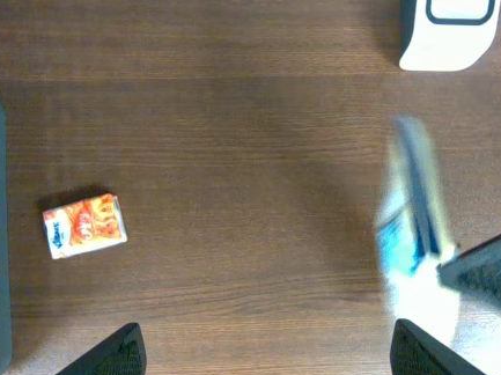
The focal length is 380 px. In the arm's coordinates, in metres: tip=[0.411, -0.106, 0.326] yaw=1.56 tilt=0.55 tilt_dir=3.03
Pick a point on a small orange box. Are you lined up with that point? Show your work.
Small orange box: pixel (86, 229)
Going straight down, the gripper lands at: (252, 264)
Gap right in the picture ≈ -0.174 m
Gap up in the picture ≈ 0.036 m
Picture right, in the arm's axes = (cos(yaw), sin(yaw)) = (cos(1.56), sin(1.56)) = (0.011, 1.000)
Picture up, in the arm's axes = (-sin(yaw), cos(yaw)) = (-1.000, 0.011)
Move = gap right * picture right + gap up * picture up = -0.174 * (0.011, 1.000) + 0.036 * (-1.000, 0.011) = (-0.038, -0.174) m
New position = tip + move = (0.411, -0.106) + (-0.038, -0.174) = (0.373, -0.280) m
Distance to move = sqrt((-0.038)^2 + (-0.174)^2) = 0.178 m
Lined up (within 0.02 m)? 0.178 >= 0.02, so no
